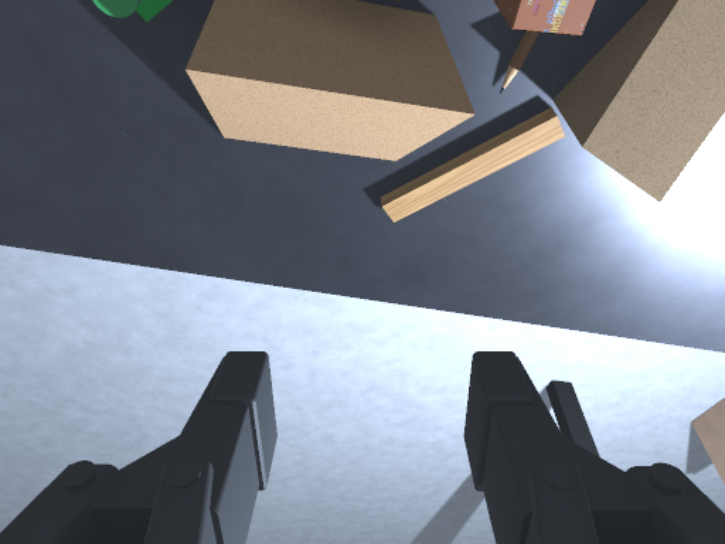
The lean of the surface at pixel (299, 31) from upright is 0 degrees.
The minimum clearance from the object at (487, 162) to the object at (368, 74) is 26 mm.
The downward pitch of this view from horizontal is 45 degrees.
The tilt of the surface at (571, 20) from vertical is 90 degrees.
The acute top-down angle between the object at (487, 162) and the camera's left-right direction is 32 degrees.
